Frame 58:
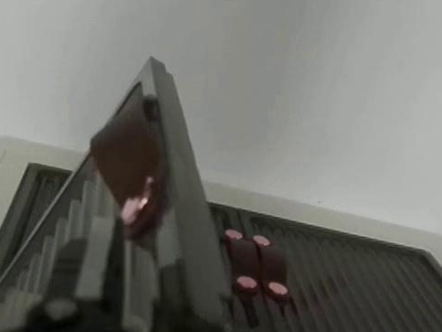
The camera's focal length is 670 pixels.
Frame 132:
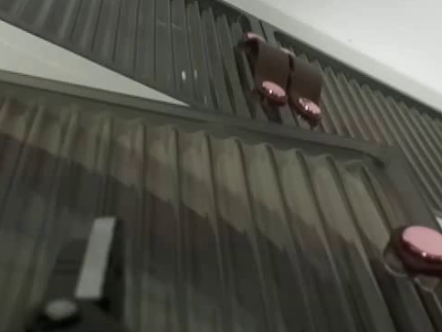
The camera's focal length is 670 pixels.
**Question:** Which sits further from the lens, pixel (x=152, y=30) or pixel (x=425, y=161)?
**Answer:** pixel (x=425, y=161)

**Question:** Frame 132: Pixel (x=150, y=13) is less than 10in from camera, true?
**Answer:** No

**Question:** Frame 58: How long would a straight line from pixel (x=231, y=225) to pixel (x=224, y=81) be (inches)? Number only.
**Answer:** 5.5

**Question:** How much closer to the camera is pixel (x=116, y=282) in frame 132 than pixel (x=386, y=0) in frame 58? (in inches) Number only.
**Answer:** 19.2

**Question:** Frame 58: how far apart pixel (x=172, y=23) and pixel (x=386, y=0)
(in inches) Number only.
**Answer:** 7.7

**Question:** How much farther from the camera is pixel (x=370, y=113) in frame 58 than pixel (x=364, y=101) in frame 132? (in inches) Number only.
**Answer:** 6.4

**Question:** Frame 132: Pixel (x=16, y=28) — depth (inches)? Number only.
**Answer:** 12.1

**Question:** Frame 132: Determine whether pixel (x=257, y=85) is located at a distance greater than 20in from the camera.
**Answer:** No

